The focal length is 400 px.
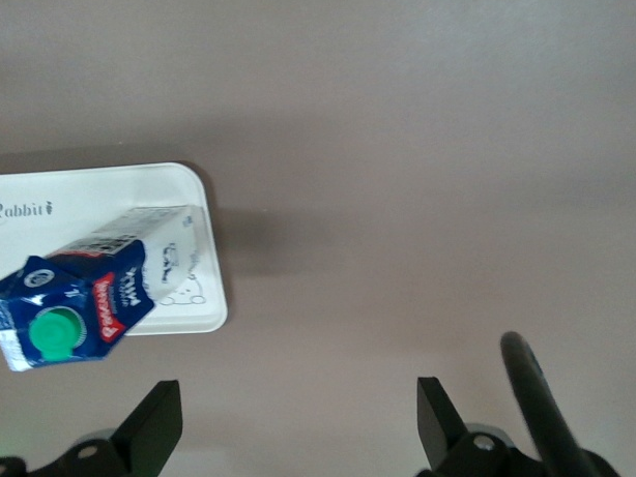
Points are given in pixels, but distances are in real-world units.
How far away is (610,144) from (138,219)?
1.642 feet

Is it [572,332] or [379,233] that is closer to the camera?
[379,233]

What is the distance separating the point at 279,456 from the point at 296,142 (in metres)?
0.48

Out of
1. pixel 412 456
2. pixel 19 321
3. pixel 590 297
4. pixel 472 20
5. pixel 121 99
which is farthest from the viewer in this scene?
pixel 412 456

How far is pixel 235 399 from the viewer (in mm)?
575

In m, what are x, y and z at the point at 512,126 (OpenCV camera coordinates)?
(0.202, -0.116, 0.410)

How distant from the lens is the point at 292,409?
57.5 centimetres

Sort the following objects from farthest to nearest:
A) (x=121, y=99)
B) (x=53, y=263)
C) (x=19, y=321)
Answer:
1. (x=121, y=99)
2. (x=53, y=263)
3. (x=19, y=321)

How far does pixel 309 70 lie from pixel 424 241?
226 millimetres

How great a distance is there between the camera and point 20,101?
1.418 feet

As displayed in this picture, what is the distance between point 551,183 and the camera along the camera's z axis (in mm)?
429

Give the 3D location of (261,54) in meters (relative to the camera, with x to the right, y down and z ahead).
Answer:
(-0.056, -0.184, 0.399)

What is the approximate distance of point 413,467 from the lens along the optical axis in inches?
23.81

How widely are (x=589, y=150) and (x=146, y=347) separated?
59.0cm

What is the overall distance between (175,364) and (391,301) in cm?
31.0

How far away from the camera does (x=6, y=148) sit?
1.485 ft

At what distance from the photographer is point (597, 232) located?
1.466ft

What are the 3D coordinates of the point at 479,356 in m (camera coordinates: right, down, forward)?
(0.212, 0.155, 0.521)

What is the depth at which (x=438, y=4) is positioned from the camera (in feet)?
1.22

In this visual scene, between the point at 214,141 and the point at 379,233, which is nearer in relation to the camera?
the point at 214,141

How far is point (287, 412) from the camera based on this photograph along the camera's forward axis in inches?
22.77

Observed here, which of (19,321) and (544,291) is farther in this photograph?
(544,291)

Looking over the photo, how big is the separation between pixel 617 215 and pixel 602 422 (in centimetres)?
31.3
